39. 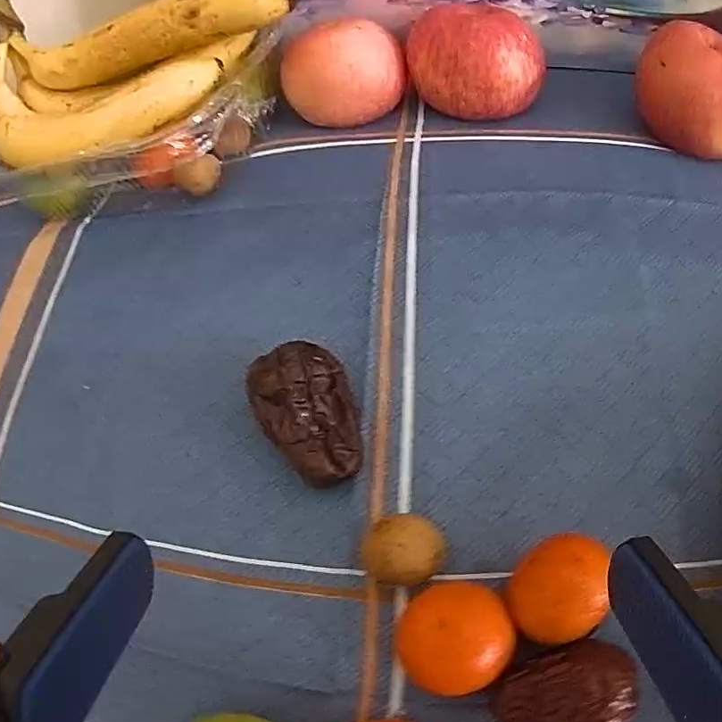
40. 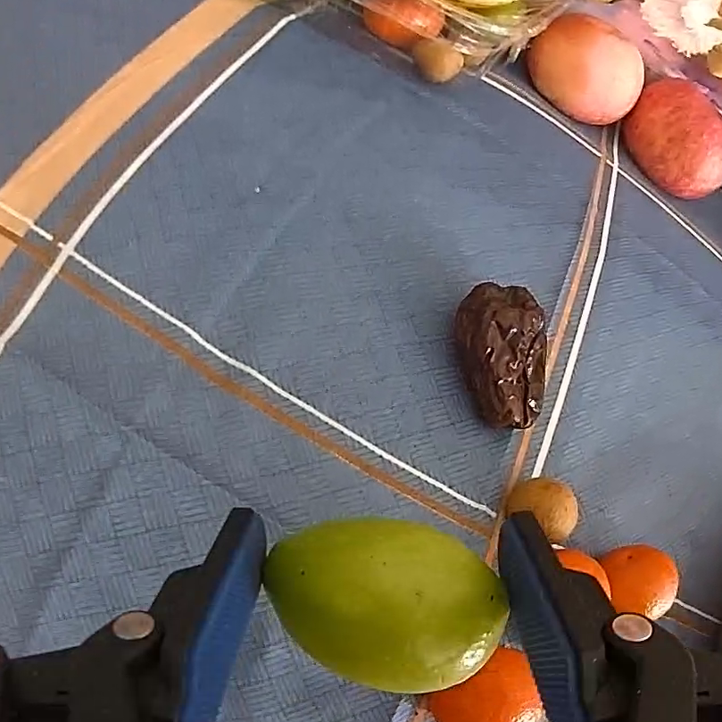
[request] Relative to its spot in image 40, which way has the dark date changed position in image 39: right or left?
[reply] left
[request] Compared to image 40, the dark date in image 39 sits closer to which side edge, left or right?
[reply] left
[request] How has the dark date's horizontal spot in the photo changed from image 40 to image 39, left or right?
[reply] left
